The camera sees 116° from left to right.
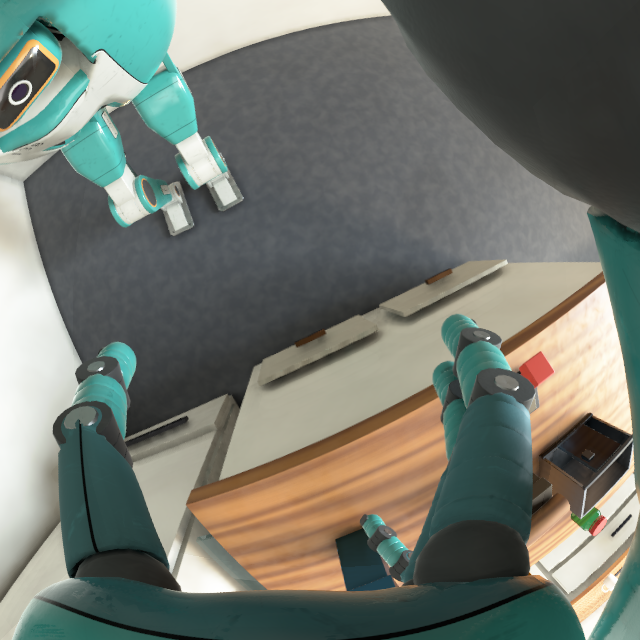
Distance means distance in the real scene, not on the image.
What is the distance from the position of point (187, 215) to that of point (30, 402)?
0.887 meters

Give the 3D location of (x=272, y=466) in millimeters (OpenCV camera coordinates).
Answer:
(-67, 207, 410)

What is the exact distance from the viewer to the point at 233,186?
105.2 centimetres

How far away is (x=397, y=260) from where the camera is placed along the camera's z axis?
1180mm

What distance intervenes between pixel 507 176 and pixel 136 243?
1.636 meters

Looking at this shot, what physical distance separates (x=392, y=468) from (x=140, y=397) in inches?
44.47

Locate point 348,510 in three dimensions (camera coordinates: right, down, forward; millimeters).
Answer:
(43, 285, 410)

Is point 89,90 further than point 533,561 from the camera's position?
No

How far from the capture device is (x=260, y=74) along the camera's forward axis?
1.011 metres

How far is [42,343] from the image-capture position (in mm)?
882

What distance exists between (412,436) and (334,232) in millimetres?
886

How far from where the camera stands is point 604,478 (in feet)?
1.192

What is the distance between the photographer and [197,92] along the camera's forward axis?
0.993 meters

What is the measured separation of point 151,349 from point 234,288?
0.422m

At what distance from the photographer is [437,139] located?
44.40 inches

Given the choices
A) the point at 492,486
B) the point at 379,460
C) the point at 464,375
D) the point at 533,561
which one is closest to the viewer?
the point at 492,486

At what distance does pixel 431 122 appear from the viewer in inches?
43.87

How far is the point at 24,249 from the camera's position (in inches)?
35.27

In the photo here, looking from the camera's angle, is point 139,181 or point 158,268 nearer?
point 139,181

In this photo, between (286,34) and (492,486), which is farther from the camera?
(286,34)

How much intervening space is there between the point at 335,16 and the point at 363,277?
1229 millimetres

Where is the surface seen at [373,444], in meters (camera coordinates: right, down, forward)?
(0.072, 0.168, 0.397)

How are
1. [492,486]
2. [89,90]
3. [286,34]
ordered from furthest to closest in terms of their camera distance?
[286,34] → [89,90] → [492,486]
